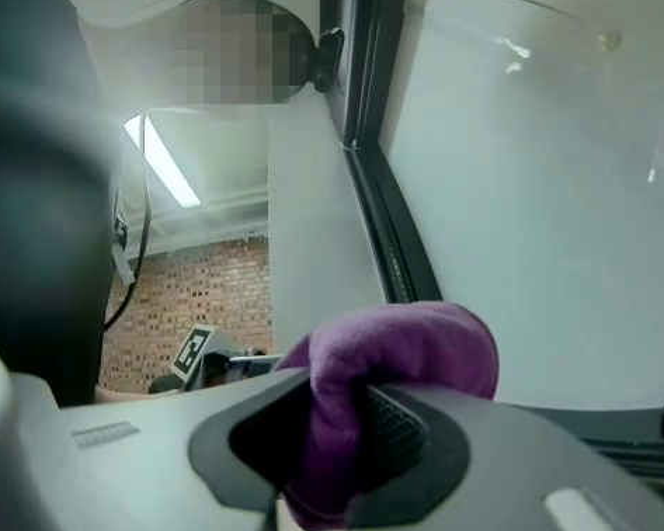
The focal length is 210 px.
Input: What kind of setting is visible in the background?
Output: It is an indoor space with a brick wall and a bright ceiling light.
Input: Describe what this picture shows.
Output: A gripper with dark fingers holds a bunched purple cloth beside a white panel with a dark frame, with a brick wall and a ceiling light behind.
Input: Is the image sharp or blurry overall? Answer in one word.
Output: Blurry
Input: Which object has the greater depth, the spot at 329,242 or the cloth seen at 402,351? Return JSON.
Output: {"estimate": "spot at 329,242"}
